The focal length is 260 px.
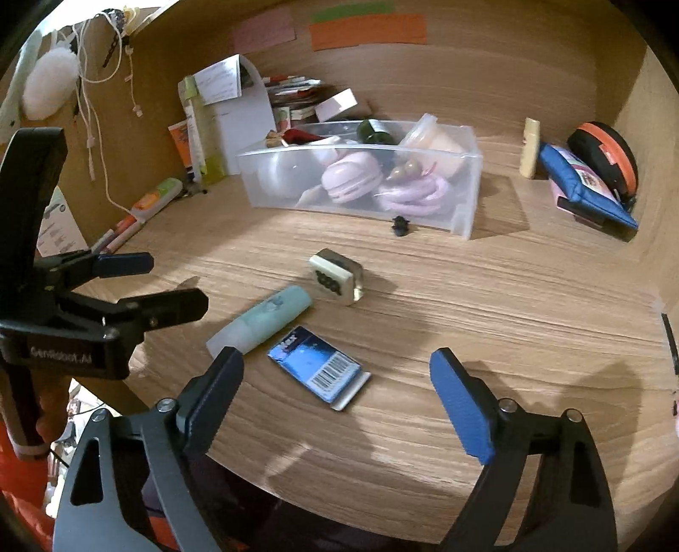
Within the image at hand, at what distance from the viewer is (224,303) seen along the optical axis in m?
0.184

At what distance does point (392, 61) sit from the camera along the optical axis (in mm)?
315

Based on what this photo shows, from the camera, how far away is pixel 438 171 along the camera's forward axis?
0.184m

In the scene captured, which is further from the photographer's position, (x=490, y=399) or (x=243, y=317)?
(x=243, y=317)

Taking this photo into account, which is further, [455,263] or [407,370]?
[455,263]

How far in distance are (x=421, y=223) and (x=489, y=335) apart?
0.125 metres

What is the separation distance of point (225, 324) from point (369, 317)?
9.7 centimetres

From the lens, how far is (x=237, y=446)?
0.345ft

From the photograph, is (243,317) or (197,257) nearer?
(243,317)

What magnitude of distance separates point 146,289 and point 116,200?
0.865 feet

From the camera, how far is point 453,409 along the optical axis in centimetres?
8.2

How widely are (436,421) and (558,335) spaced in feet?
0.346

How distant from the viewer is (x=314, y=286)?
0.613 ft

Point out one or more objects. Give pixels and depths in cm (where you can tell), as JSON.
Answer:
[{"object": "mint-green tube", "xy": [265, 325], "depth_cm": 14.9}, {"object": "blue pouch", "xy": [588, 191]}, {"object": "small black clip", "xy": [400, 225], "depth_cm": 22.4}, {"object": "black-orange round case", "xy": [603, 155]}, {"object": "cream stick", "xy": [529, 149], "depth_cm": 28.3}, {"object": "mahjong-style tile block", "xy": [338, 277], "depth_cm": 15.8}]

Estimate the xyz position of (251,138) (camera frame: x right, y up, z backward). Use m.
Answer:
(-0.142, 0.243, -0.379)

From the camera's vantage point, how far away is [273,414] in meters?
0.119

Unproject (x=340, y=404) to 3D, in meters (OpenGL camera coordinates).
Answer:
(0.003, -0.059, -0.117)

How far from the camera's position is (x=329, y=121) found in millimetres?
369
